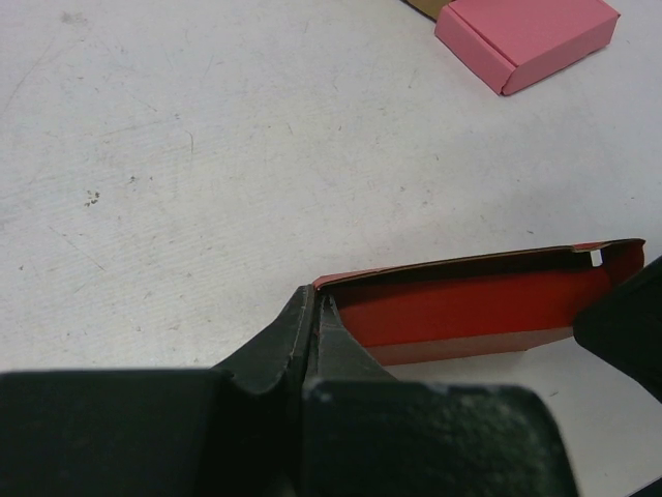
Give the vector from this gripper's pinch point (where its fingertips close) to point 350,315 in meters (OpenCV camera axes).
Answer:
(0.013, 0.006, 0.001)

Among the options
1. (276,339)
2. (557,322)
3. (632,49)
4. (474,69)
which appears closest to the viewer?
(276,339)

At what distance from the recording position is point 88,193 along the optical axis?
0.834ft

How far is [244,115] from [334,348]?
238 mm

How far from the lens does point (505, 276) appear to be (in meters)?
0.158

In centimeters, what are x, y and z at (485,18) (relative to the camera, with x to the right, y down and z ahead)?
(12.2, -18.2, 31.2)

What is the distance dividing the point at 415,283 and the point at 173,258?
0.495ft

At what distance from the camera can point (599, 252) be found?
0.529 feet

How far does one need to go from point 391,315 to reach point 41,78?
30.8 centimetres

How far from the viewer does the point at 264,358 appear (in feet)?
0.277

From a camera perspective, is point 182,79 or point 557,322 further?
point 182,79

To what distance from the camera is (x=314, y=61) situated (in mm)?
315

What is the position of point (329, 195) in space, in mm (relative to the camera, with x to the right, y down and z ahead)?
(0, -38, 265)

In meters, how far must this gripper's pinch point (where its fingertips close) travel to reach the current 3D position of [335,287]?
0.009

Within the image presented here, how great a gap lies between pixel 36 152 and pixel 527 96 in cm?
35.5

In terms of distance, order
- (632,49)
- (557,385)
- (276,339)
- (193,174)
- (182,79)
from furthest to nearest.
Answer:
(632,49), (182,79), (193,174), (557,385), (276,339)

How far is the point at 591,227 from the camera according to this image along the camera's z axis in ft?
0.883

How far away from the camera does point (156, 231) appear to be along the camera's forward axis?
0.808 feet

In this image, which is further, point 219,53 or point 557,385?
point 219,53

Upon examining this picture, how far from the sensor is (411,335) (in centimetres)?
14.9

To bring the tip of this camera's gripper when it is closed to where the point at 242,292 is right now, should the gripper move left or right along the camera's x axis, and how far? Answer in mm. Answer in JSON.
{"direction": "left", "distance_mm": 45}

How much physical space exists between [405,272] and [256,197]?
0.139m

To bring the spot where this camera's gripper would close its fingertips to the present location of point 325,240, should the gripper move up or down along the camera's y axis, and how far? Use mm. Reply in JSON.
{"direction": "up", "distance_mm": 25}

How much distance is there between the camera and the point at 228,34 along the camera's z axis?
32.1 centimetres

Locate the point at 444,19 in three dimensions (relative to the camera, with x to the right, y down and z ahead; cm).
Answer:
(9.2, -18.7, 32.2)

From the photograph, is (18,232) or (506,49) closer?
(18,232)

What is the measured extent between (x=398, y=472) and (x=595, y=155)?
1.111 feet
